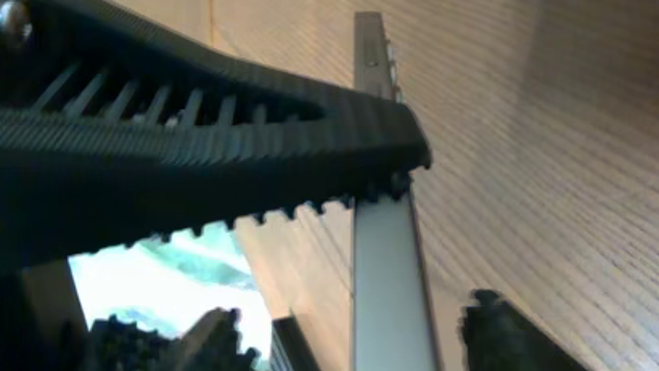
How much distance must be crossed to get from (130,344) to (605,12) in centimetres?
16.2

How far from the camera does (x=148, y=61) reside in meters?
0.077

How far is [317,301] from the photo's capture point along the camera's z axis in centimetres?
43.5

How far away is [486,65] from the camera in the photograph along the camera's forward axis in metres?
0.202

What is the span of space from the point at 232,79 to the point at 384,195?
2.8 centimetres

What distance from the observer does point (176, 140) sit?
57 millimetres

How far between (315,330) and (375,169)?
0.397 meters

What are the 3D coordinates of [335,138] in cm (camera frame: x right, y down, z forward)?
(0.1, -0.6, 6.6)

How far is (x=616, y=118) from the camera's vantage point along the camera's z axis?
6.03 inches

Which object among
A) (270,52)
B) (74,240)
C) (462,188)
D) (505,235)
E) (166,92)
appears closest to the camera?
(74,240)

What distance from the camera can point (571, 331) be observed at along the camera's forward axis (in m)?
0.182

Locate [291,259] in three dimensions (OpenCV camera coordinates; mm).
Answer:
(-34, 67, 484)

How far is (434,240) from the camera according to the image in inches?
10.07

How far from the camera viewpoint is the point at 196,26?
683mm

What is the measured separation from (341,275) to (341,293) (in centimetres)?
1.4

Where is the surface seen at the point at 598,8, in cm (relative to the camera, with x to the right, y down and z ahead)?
(8.1, -5.3, 15.2)

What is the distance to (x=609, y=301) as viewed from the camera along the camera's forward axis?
0.165 m

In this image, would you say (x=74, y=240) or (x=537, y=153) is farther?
(x=537, y=153)

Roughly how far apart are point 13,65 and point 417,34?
0.198 metres

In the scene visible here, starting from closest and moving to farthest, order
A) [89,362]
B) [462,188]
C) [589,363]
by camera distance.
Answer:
[89,362] < [589,363] < [462,188]

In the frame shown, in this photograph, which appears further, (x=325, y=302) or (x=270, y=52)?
(x=270, y=52)

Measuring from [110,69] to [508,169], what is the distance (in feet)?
0.519

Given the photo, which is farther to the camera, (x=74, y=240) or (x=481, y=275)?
(x=481, y=275)
